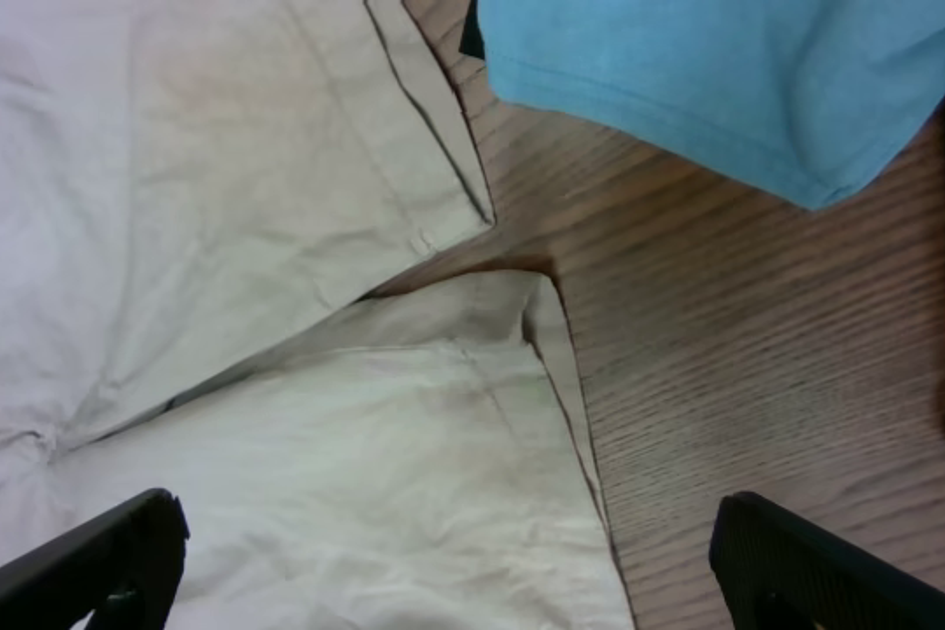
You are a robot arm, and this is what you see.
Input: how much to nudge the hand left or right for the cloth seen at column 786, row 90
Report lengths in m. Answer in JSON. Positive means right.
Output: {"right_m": 0.109}
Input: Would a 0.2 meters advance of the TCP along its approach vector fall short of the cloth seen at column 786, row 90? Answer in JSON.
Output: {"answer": false}
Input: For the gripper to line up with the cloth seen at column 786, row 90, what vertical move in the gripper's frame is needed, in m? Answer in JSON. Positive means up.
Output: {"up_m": 0.061}
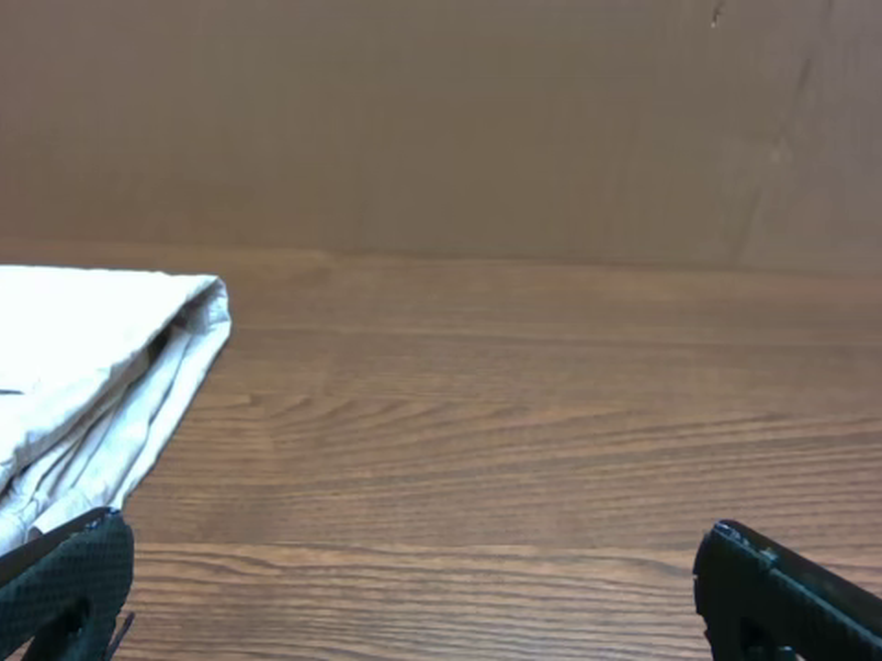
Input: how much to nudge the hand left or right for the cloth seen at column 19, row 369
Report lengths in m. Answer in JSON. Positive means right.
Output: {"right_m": -0.224}
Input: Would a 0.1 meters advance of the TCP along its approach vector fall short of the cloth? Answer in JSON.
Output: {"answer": true}
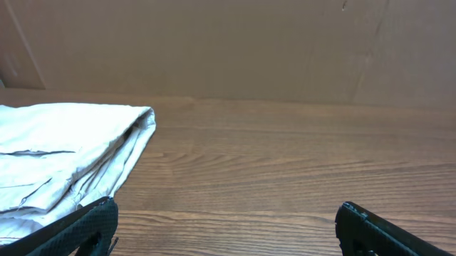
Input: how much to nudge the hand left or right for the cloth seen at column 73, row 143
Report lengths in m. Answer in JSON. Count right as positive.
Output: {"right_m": -0.224}
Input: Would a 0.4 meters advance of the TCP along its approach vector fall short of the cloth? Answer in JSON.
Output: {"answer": false}
